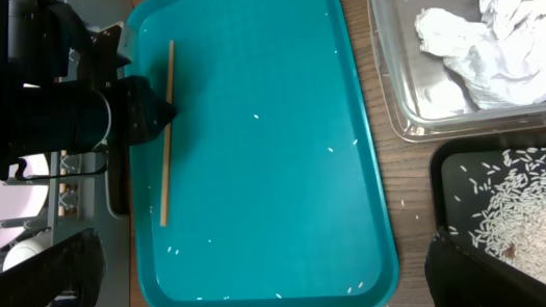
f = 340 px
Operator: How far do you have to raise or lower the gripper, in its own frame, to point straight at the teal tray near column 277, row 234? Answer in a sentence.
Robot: The gripper's vertical error to the teal tray near column 277, row 234, expressed in its own frame, is 18.3 cm down.
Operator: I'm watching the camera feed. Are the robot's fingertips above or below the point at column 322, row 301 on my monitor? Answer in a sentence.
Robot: In the image, the robot's fingertips are above the point at column 322, row 301.
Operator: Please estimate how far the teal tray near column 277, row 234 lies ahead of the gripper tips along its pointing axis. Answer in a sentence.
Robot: Moving straight along its axis, the tool tip reaches the level of the teal tray near column 277, row 234 after 20.4 cm.
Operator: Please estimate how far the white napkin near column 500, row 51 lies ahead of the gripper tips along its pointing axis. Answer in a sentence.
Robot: Moving straight along its axis, the tool tip reaches the level of the white napkin near column 500, row 51 after 18.9 cm.
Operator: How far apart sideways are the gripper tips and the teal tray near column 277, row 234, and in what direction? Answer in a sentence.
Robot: Relative to the jaws, the side-to-side position of the teal tray near column 277, row 234 is 1.4 cm right.
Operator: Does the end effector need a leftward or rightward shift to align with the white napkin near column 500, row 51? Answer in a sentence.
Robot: Relative to my fingers, the white napkin near column 500, row 51 is on my right.
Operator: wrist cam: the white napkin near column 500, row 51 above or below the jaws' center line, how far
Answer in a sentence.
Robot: To bring the jaws onto the white napkin near column 500, row 51 vertically in the wrist view, the gripper should travel 1.5 cm up.
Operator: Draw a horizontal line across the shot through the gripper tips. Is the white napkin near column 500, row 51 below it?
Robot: No.
